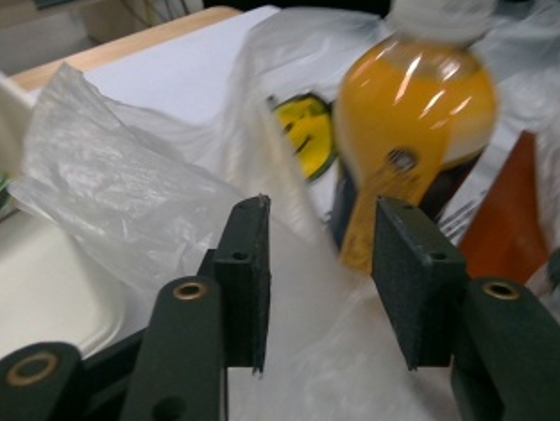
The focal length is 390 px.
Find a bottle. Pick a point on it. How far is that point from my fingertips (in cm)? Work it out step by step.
Where the fingertips would meet: at (316, 231), depth ≈ 11.4 cm
Bottle: at (415, 101), depth ≈ 13.4 cm
Forward = object depth - fingertip depth = 13.4 - 11.4 = 2.0 cm
Right of the fingertips ≈ 3.6 cm
Down from the fingertips ≈ -4.4 cm
Straight-line distance = sqrt(forward^2 + right^2 + down^2) = sqrt(2.0^2 + 3.6^2 + (-4.4)^2) = 6.0 cm
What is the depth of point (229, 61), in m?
0.426
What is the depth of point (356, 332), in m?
0.200
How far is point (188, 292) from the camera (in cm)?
7.2
